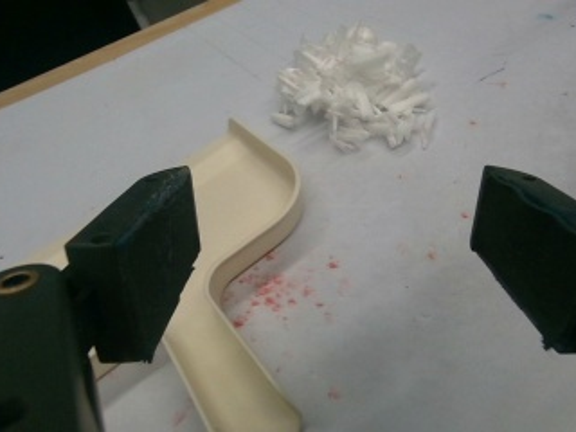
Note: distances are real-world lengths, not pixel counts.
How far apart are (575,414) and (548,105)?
175 mm

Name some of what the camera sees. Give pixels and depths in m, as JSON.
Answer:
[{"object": "cream dustpan", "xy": [243, 224], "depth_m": 0.211}]

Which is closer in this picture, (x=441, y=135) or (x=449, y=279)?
(x=449, y=279)

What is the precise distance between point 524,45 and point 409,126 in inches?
4.68

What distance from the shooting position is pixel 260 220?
0.21 meters

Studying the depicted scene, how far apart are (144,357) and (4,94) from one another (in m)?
0.49

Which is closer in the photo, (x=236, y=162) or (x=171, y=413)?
(x=171, y=413)

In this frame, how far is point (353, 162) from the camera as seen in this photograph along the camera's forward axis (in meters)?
0.23

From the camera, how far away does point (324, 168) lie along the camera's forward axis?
0.23 metres

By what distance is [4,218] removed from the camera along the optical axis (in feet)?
0.88

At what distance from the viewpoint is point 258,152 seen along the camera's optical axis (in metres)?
0.24

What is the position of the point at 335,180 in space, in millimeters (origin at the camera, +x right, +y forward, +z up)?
(28, 222, 20)

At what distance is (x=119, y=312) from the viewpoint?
2.98 inches

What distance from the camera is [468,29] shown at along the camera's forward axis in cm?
29.5

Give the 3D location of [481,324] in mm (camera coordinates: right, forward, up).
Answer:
(78, 152, -44)

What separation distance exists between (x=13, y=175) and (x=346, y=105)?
0.25 meters

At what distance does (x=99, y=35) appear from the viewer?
156.5 centimetres

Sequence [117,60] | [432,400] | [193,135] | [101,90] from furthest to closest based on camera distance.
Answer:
[117,60]
[101,90]
[193,135]
[432,400]
